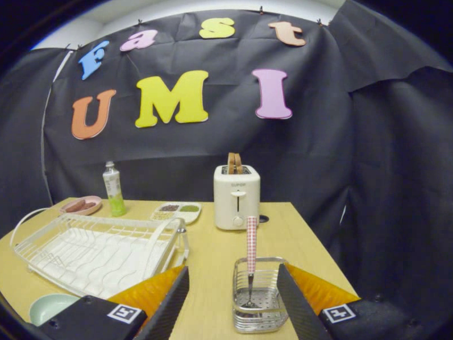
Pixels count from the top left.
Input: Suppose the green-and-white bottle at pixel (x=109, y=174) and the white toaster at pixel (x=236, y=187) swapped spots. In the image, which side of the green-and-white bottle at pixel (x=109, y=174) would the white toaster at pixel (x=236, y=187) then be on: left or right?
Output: Left.
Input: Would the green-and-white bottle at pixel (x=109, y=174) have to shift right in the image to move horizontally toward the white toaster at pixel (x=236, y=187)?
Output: Yes.
